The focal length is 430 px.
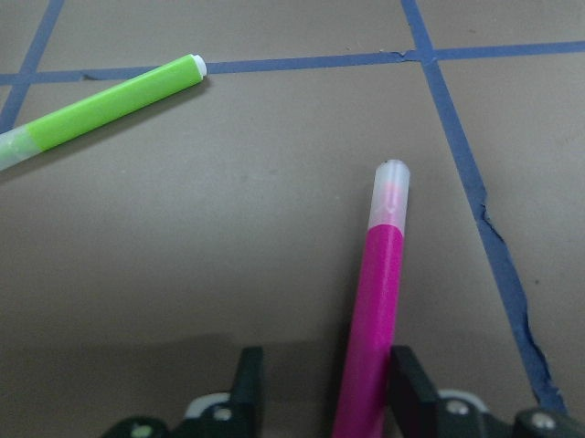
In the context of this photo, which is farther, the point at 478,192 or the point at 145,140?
the point at 145,140

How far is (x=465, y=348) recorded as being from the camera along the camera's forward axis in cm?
16.1

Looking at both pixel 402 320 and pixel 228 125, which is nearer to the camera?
pixel 402 320

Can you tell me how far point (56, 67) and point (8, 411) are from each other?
0.645ft

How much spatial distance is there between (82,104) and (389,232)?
0.547ft

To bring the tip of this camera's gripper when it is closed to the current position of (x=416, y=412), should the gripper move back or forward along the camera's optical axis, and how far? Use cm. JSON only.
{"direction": "back", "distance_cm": 3.9}

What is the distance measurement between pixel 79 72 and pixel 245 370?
0.211 meters

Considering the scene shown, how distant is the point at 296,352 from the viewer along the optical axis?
0.530ft

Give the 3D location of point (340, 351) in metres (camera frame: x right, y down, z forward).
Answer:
(0.017, 0.050, 0.161)

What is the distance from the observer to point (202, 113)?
0.760ft

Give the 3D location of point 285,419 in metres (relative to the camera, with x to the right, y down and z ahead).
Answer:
(-0.003, 0.070, 0.149)

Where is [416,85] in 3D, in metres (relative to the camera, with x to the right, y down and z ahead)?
(0.068, -0.075, 0.239)

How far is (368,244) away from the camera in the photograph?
0.579 ft

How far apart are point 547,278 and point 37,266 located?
21.6 centimetres

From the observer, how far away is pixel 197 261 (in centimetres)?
18.4

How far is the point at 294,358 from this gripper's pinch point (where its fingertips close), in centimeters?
1.3

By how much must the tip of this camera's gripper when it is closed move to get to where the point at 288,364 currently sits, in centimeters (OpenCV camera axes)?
(-1.4, -0.3, -0.1)

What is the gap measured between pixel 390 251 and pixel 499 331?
0.051 m

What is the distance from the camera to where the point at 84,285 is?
179mm

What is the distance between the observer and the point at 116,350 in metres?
0.164

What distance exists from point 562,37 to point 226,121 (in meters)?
0.211

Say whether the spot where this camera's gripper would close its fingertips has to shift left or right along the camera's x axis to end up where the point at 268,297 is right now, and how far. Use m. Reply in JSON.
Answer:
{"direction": "left", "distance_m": 0.022}

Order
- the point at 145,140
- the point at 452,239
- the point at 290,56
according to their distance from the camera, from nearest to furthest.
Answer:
1. the point at 452,239
2. the point at 145,140
3. the point at 290,56

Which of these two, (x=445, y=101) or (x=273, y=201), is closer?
(x=273, y=201)

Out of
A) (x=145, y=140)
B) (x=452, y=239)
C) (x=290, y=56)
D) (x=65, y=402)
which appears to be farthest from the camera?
(x=290, y=56)

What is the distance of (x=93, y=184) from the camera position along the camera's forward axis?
20.8 cm

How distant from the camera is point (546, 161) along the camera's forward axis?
0.207 m
